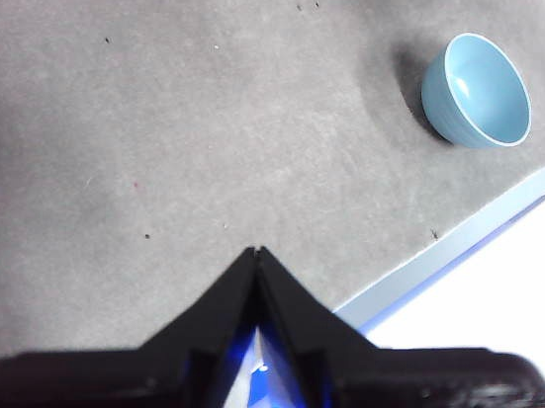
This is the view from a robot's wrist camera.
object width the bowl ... 115 mm.
